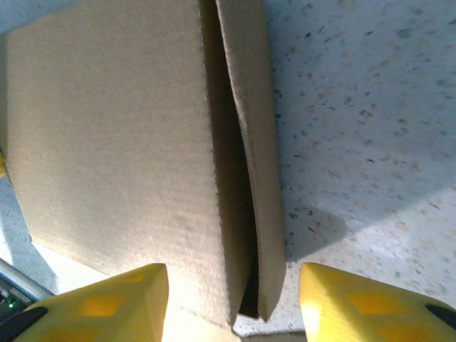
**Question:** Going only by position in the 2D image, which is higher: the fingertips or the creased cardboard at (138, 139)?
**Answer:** the creased cardboard at (138, 139)

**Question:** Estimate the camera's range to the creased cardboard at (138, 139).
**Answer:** approximately 12.6 cm

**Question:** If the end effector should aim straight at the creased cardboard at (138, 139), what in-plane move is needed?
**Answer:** left: 4.3 cm, up: 3.0 cm

